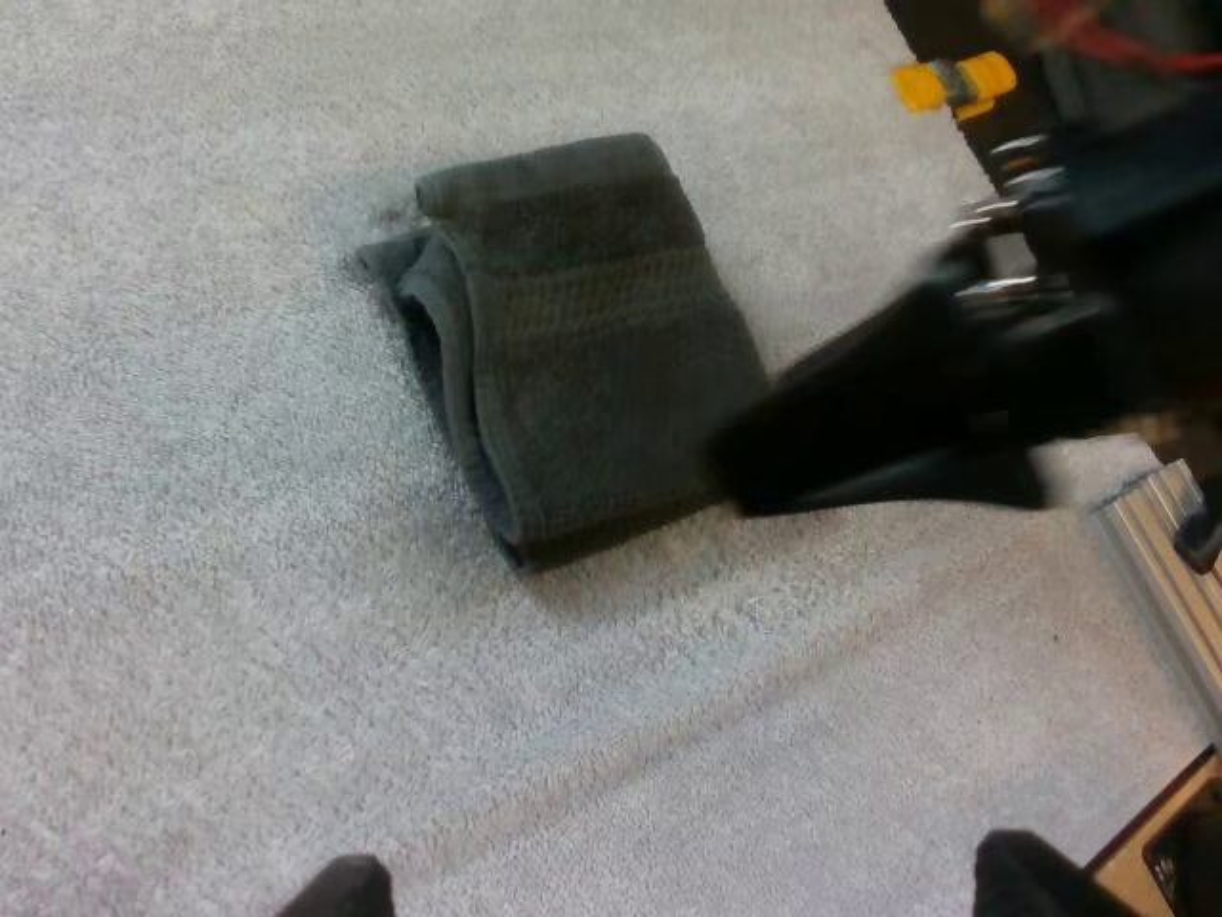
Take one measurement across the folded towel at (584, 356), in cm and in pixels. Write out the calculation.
Physical span ≈ 13.3 cm
Endpoints: (491, 161), (664, 521)
Span in the image = sqrt((664 - 491)^2 + (521 - 161)^2) = 399 px
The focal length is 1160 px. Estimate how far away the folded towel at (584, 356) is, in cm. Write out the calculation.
Distance from the camera = focal length * physical span / span in the image = 1160 * 13.3 / 399 = 38.7 cm
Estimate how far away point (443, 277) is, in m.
0.364
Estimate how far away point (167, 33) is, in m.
0.348
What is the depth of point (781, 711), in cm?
39.8
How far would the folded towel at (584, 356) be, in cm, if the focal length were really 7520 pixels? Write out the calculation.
Distance from the camera = focal length * physical span / span in the image = 7520 * 13.3 / 399 = 250.7 cm
